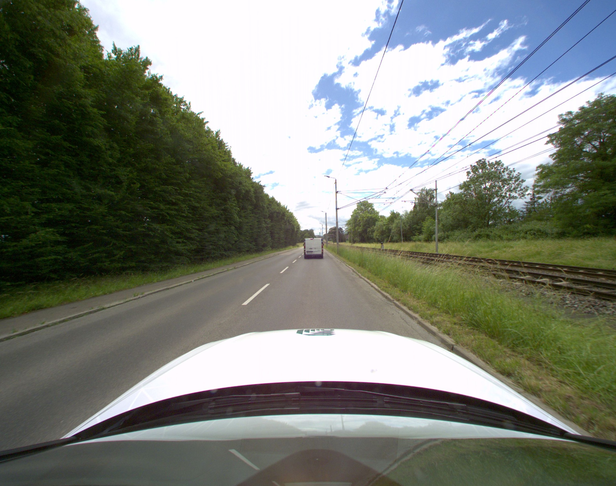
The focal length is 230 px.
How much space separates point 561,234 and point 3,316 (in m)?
42.7

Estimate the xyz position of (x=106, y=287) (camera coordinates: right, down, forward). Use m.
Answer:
(-7.51, 1.67, 8.42)

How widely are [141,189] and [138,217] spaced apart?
4.93 ft

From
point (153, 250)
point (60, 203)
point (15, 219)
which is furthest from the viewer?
point (153, 250)

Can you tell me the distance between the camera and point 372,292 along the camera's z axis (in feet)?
22.5

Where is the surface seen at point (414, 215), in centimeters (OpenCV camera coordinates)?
(2557, -647, 5771)

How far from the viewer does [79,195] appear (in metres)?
9.40

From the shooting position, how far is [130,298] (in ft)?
23.0

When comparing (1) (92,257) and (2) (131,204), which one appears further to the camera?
(2) (131,204)

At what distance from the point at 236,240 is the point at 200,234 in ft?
27.4

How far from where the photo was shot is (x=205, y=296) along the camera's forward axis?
6866 millimetres

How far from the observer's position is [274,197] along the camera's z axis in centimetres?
5764

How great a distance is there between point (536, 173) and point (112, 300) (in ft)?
160

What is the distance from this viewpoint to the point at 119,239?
38.5 feet

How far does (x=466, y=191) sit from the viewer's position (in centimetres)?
4303

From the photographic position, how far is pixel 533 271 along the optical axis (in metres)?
9.54

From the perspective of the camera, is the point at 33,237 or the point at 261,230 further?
the point at 261,230

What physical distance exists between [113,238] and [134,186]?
3.09m

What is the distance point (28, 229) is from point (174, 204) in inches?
325

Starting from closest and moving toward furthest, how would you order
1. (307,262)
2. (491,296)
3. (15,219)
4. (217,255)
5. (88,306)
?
(491,296), (88,306), (15,219), (307,262), (217,255)

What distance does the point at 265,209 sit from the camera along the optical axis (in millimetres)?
41622

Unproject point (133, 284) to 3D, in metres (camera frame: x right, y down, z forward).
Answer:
(-7.31, 1.75, 9.45)

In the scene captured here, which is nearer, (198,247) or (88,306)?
(88,306)
